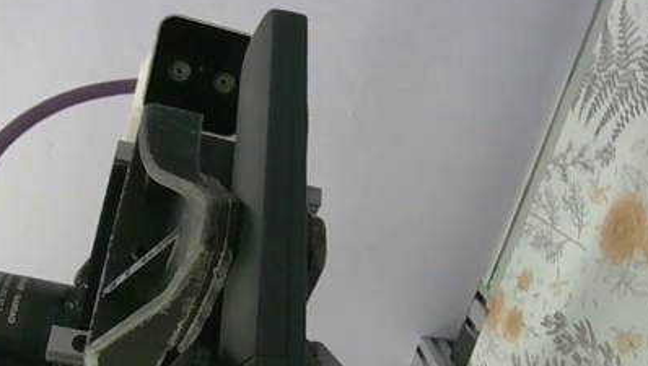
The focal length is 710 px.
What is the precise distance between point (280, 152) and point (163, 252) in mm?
58

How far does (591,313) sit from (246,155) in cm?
40.7

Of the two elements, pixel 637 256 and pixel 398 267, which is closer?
pixel 637 256

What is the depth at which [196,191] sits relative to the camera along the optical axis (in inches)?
6.50

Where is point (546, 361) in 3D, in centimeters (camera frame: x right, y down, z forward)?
(16.8, 13.7, 53.8)

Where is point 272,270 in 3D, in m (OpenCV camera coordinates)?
(-0.010, 0.017, 0.131)

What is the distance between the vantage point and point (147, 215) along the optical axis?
0.223m

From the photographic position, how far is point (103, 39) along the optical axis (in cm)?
60.5

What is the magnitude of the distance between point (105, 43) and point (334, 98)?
207 mm

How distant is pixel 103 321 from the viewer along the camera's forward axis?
200 millimetres

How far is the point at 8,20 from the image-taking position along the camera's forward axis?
0.586 meters

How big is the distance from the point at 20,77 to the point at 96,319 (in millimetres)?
466

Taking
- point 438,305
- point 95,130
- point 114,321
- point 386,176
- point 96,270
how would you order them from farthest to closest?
point 438,305 > point 386,176 > point 95,130 > point 96,270 > point 114,321

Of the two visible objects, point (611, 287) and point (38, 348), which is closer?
point (38, 348)

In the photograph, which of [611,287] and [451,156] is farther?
[451,156]

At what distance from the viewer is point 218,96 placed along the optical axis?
0.284 metres

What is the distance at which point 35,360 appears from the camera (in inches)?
10.55

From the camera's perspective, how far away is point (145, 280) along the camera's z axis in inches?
7.69

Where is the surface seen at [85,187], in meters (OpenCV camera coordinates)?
(-0.223, 0.004, 0.644)

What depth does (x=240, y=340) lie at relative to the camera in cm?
12.9

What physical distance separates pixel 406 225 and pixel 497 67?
0.556 ft

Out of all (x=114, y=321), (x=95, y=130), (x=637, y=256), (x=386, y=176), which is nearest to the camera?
(x=114, y=321)

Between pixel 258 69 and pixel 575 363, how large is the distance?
41.6 centimetres
